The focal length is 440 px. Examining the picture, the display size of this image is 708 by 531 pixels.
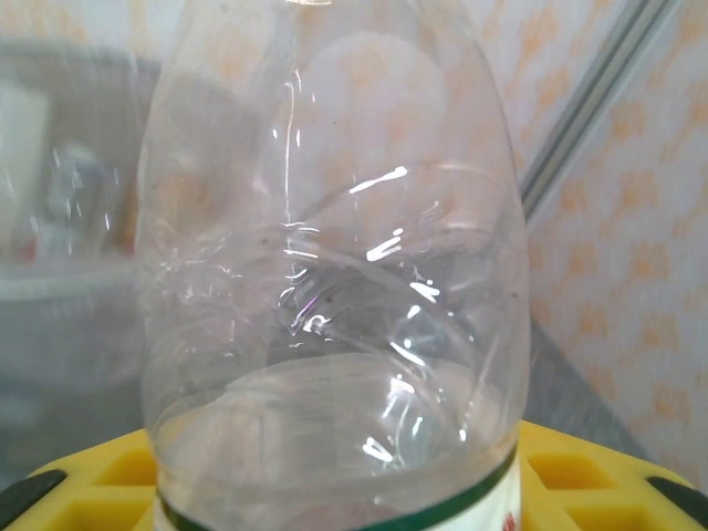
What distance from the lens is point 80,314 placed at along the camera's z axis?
182mm

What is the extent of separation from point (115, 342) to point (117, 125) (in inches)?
10.10

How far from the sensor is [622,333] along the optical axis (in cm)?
60.2

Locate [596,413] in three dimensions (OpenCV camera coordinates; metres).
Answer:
(0.324, 0.192, 0.563)

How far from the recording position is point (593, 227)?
627 mm

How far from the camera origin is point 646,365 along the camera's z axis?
0.575m

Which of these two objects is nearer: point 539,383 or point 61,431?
point 61,431

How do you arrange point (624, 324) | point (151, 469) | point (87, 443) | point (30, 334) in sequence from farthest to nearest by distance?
point (624, 324) > point (87, 443) > point (30, 334) > point (151, 469)

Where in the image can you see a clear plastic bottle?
[332, 288]

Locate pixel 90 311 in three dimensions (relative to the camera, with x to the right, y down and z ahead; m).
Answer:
(-0.110, 0.019, 0.183)

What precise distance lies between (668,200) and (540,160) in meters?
0.186

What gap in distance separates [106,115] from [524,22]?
450 mm

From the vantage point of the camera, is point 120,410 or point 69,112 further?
point 69,112

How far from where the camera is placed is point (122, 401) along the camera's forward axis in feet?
0.923

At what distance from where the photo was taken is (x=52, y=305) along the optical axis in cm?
17.7

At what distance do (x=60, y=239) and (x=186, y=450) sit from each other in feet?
1.366

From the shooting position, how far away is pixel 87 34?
1.139 feet

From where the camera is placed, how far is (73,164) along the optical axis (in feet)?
1.250
